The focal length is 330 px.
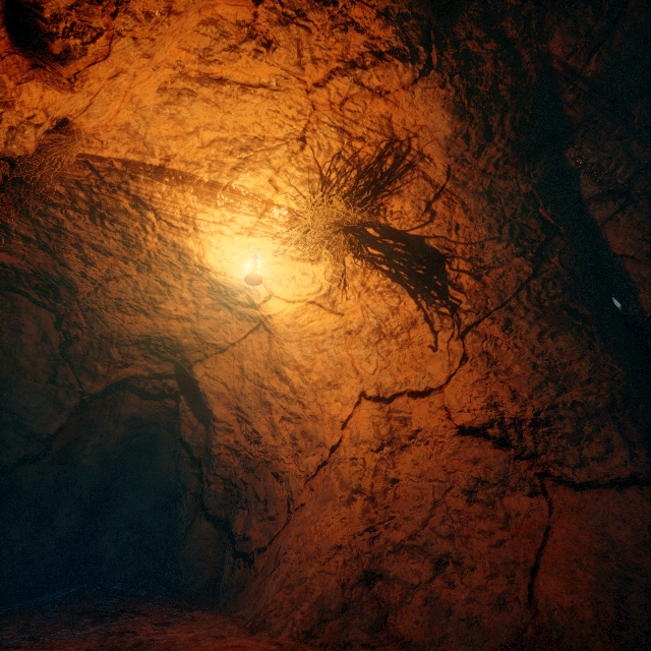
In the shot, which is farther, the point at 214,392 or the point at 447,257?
the point at 214,392

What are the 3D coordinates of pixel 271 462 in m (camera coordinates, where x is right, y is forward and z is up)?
(-0.94, 5.62, -2.36)

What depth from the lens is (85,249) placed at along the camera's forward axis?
16.4 ft

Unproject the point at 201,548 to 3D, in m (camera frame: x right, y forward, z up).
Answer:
(-2.15, 5.67, -3.89)

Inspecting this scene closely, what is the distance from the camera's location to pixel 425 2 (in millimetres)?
2717

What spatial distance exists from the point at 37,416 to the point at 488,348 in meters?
7.46

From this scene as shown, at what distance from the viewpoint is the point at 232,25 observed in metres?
2.86

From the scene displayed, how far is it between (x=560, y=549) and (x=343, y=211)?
13.8ft

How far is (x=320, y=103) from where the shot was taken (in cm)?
361

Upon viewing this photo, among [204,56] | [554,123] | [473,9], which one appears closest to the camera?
[473,9]

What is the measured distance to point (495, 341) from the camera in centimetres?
390

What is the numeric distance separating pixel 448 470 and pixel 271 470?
3.10 metres

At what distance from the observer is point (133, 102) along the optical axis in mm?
3275

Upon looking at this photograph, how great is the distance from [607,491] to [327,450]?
3.16 metres

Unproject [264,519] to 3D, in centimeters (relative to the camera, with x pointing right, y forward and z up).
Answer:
(-95, 509, -303)

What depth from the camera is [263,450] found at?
575 cm

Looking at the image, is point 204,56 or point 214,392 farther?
point 214,392

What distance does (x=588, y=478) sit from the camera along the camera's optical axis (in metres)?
2.87

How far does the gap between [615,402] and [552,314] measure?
1.07 meters

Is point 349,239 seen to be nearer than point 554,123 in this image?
No

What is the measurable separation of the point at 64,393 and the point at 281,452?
4.11 meters

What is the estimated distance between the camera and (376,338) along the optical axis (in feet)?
16.8

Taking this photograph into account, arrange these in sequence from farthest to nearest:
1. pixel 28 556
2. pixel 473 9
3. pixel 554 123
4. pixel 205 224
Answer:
pixel 28 556
pixel 205 224
pixel 554 123
pixel 473 9
